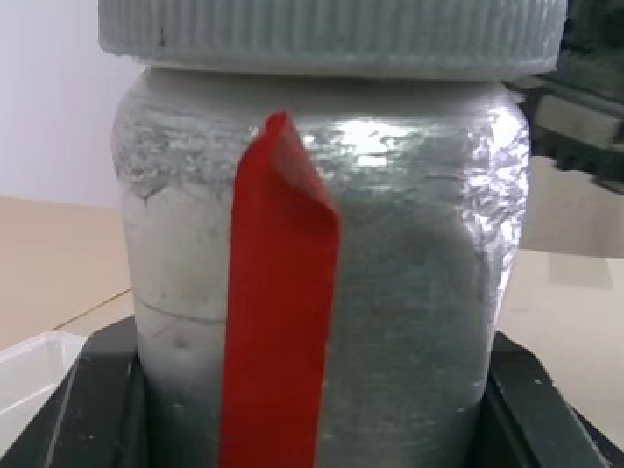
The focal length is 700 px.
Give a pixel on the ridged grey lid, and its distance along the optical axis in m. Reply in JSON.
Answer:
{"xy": [335, 13], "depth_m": 0.060}

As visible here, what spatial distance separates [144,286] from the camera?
0.225 ft

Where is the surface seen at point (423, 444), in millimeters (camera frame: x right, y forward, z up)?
(11, 69, -21)

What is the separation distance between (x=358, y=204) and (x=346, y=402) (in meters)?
0.019

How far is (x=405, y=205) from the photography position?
6.3 cm

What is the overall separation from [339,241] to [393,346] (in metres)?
0.011

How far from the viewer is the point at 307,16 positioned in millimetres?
60

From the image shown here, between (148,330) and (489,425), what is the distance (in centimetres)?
3.7

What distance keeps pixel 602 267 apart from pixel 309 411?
568 mm

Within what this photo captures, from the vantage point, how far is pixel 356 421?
6.5cm

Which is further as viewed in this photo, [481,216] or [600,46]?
[600,46]

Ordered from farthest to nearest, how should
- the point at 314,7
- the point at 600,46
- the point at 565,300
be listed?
the point at 565,300 → the point at 600,46 → the point at 314,7

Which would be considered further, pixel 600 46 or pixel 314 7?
pixel 600 46

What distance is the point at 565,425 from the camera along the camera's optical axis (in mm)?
70

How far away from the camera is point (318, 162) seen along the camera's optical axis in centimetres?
6.2

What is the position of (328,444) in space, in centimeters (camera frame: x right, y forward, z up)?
(0.2, 6.6, -2.0)

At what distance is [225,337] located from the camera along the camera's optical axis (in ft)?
0.209

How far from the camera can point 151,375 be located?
0.071 meters
